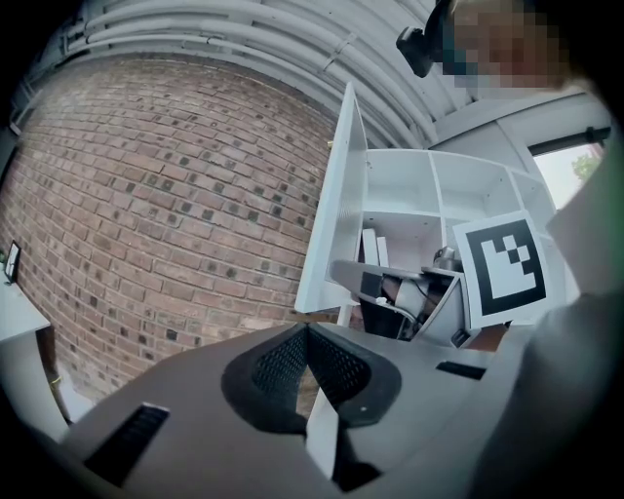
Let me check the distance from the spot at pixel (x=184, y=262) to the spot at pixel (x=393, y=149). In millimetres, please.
Roughly 945 millimetres.
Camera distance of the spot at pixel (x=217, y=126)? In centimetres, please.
Its depth is about 49.8 centimetres.
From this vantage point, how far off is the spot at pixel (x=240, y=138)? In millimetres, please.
550 millimetres from the camera.
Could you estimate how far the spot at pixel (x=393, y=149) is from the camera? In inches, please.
Looks like 20.5 inches.
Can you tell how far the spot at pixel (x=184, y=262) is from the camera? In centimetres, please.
Roughly 42.6 centimetres from the viewpoint.
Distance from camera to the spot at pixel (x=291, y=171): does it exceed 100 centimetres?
Nope
